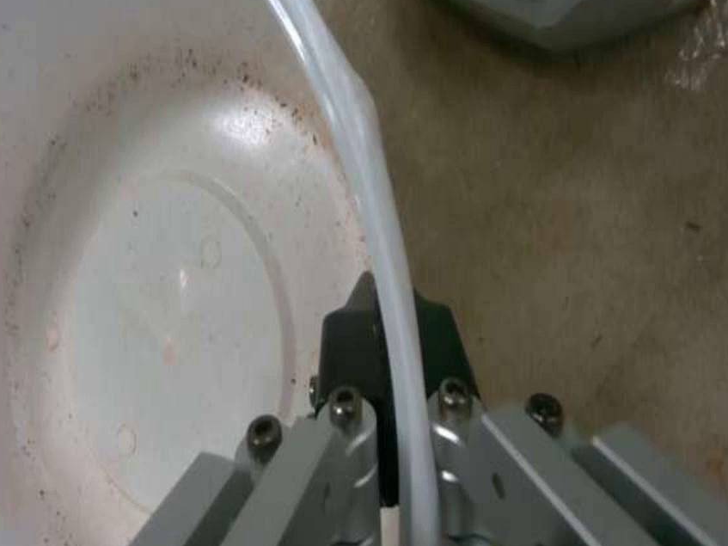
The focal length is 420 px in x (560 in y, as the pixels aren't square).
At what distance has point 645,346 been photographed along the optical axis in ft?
2.06

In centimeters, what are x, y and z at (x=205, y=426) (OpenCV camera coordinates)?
(-6.5, 4.7, 17.0)

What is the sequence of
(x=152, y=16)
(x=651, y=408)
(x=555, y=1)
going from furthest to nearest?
(x=651, y=408), (x=555, y=1), (x=152, y=16)

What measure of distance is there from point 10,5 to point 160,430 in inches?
5.25

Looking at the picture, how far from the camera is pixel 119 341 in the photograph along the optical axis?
178 millimetres

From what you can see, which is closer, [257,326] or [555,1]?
[257,326]

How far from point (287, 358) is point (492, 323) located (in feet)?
1.93

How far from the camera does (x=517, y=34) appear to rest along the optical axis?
0.61 m

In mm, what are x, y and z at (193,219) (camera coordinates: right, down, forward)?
(-72, -17, 173)

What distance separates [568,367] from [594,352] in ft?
0.13

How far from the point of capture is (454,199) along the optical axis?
0.72 meters

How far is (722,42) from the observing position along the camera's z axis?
1.894ft

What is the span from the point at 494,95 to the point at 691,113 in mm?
263

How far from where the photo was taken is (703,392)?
60.4 centimetres

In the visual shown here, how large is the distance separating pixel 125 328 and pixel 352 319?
0.12 meters

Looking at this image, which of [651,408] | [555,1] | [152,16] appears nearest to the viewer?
[152,16]

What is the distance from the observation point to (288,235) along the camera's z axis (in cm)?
16.6

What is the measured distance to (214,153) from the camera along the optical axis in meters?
0.17

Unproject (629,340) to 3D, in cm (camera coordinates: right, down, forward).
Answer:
(38.9, 7.4, 63.4)

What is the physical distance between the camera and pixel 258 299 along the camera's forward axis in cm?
16.8

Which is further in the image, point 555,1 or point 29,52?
point 555,1

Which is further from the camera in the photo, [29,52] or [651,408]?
[651,408]

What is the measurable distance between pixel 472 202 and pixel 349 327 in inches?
24.88
